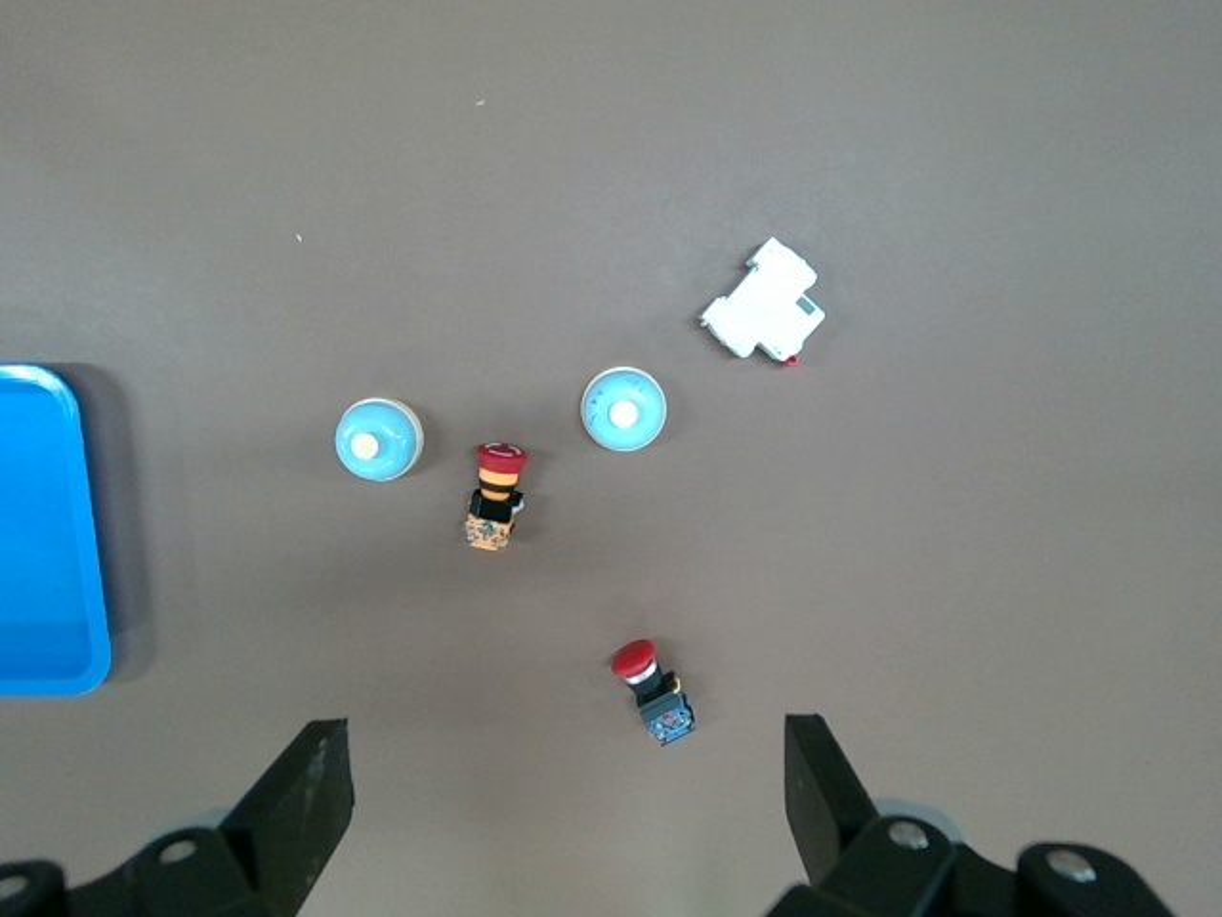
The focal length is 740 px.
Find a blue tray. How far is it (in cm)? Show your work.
Position in the image: (52, 610)
Edges: (55, 377), (55, 694)
Size in pixels = 694 - 377 = 317 px
True size ≈ 25.2 cm
Depth = focal length * true size / size in pixels = 740 * 25.2 / 317 = 58.8 cm
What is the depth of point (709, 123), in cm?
53.0
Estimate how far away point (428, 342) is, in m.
0.562
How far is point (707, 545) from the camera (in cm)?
58.6
